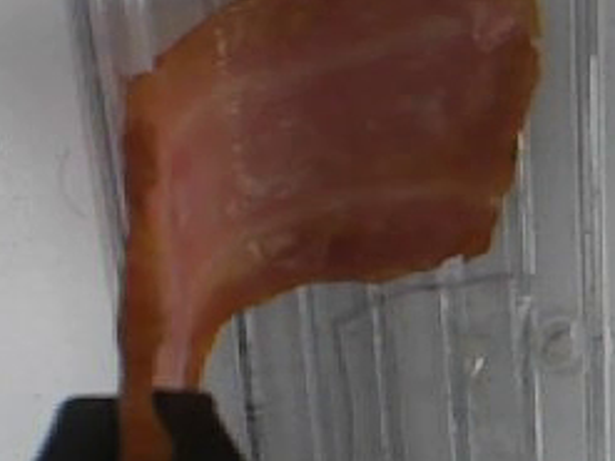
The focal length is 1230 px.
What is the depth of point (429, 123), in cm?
18.2
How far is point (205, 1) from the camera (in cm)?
18.0
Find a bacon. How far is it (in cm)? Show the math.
Location: (322, 133)
Endpoints: (169, 47), (356, 281)
Span in pixels = sqrt((356 - 169)^2 + (281 - 47)^2) = 300 px
Real span ≈ 4.7 cm
Distance from the camera = focal length * real span / span in pixels = 1230 * 4.7 / 300 = 19.3 cm
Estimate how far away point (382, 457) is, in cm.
20.3
